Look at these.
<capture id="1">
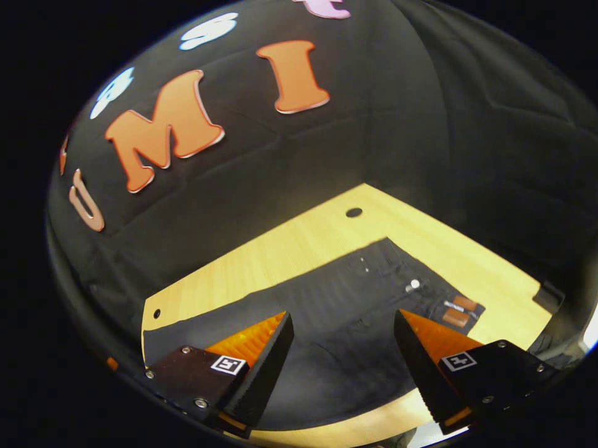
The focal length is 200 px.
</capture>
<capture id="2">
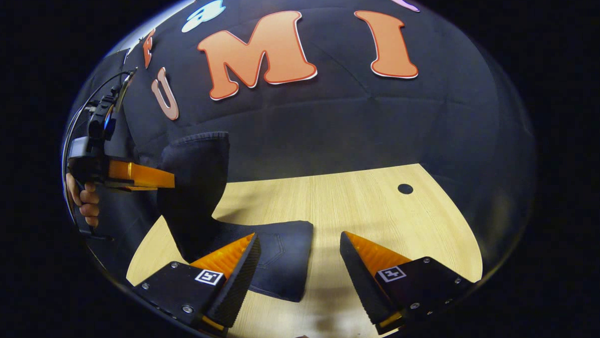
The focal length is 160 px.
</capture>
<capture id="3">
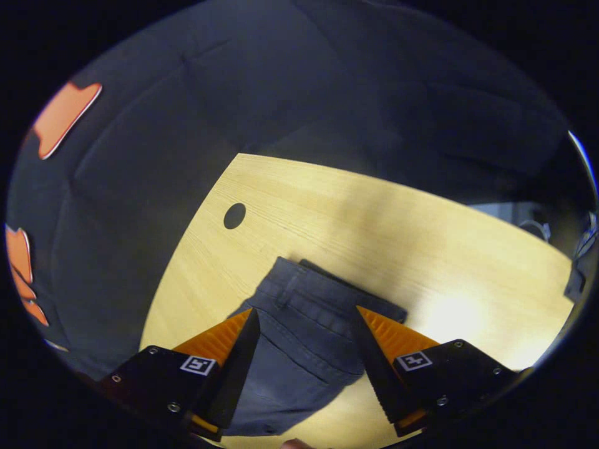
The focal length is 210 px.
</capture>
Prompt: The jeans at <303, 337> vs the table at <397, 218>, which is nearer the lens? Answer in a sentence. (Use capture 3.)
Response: The jeans are in front.

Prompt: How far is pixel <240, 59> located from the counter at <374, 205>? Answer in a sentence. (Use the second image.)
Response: They're about 64.7 cm apart.

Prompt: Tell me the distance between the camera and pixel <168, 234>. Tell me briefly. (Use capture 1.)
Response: Approximately 56.1 cm.

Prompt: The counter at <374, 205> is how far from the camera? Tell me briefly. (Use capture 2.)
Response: 42.6 cm from the camera.

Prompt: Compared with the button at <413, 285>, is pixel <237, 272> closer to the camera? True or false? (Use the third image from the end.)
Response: False

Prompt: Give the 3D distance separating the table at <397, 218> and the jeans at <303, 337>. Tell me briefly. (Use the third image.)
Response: Estimated: 19.4 cm.

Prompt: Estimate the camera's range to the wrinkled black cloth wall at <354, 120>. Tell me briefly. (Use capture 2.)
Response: 45.4 cm, roughly.

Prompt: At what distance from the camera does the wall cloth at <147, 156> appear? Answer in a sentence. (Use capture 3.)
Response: The camera is 33.4 cm from the wall cloth at <147, 156>.

